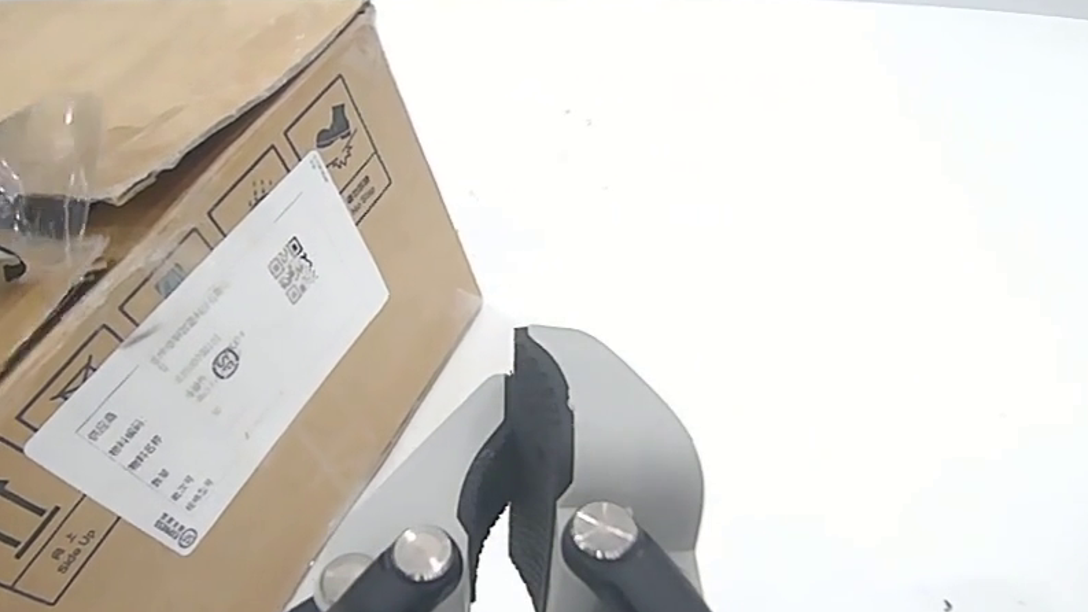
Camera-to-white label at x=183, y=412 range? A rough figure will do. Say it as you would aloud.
twenty-two centimetres

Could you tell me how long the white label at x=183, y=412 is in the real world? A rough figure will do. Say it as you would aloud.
thirteen centimetres

